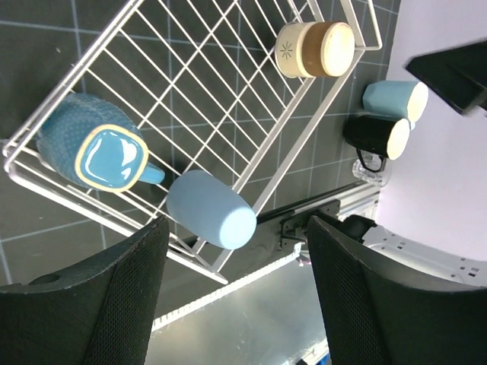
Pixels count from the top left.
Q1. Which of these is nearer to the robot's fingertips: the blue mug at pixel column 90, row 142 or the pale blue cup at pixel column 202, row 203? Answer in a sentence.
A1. Checking the blue mug at pixel column 90, row 142 against the pale blue cup at pixel column 202, row 203, the one nearer my gripper is the blue mug.

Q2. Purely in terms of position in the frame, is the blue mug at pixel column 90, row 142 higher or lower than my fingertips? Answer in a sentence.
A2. In the frame, the blue mug at pixel column 90, row 142 appears higher than the fingertips.

